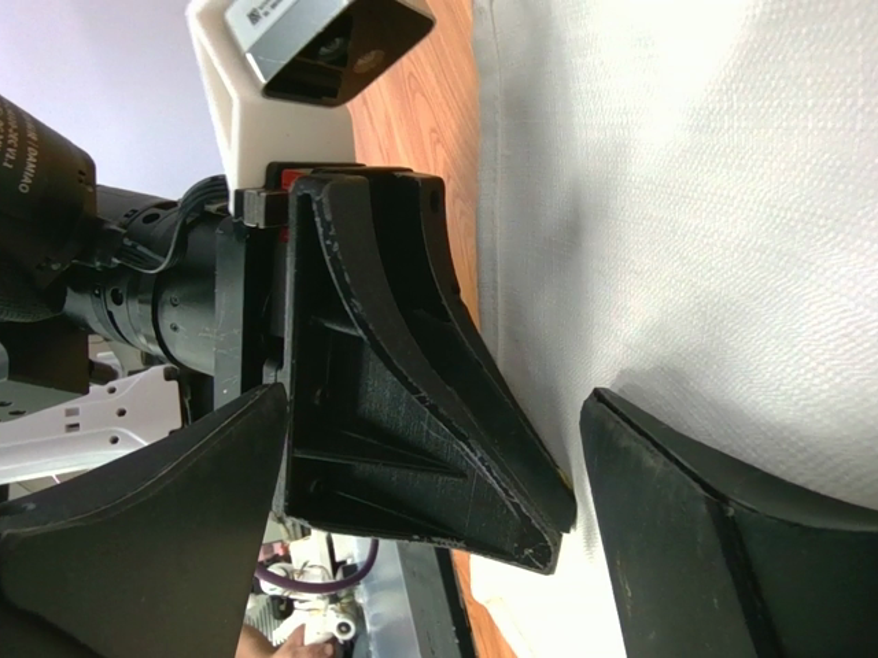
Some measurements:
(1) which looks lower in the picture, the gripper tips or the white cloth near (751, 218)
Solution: In the picture, the gripper tips appear lower than the white cloth near (751, 218).
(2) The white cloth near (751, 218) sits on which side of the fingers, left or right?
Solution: The white cloth near (751, 218)? right.
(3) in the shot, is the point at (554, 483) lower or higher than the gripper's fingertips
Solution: The point at (554, 483) is lower in the shot.
